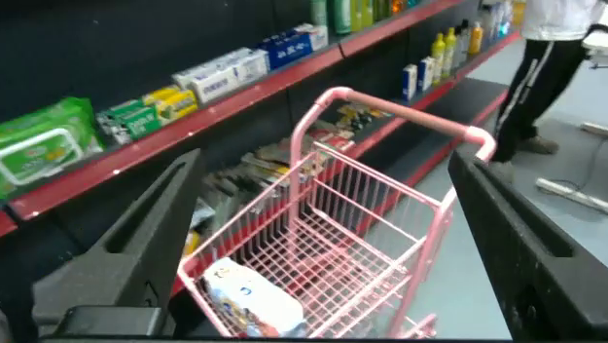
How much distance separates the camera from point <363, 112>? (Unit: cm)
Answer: Approximately 134.1 centimetres.
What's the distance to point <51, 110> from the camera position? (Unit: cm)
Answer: 58.9 centimetres.
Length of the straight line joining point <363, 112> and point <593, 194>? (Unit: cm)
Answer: approx 117.2 centimetres
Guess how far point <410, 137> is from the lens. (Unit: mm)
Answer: It's 1775 millimetres away.
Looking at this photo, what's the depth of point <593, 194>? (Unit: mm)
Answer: 1494 millimetres.
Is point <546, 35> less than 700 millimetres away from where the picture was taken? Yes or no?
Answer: No
